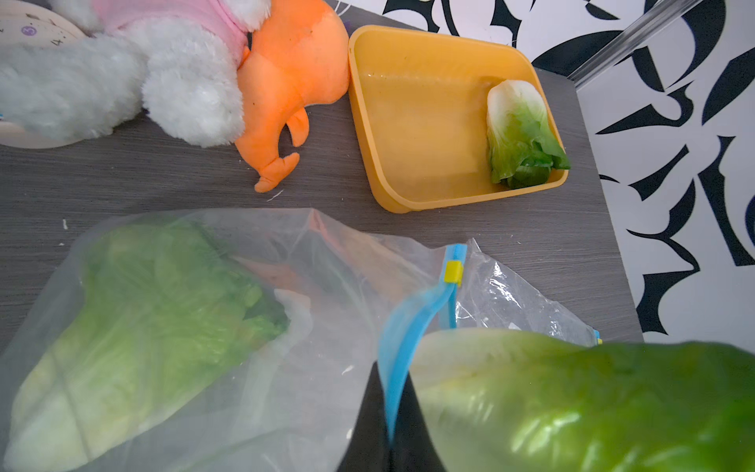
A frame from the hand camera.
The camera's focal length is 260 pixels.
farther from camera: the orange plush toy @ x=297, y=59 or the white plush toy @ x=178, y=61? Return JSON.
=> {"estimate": "orange plush toy"}
